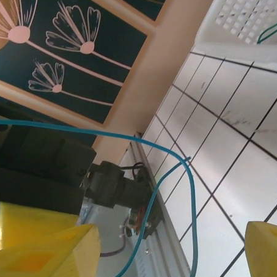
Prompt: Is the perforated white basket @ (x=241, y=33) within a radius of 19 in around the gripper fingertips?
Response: Yes

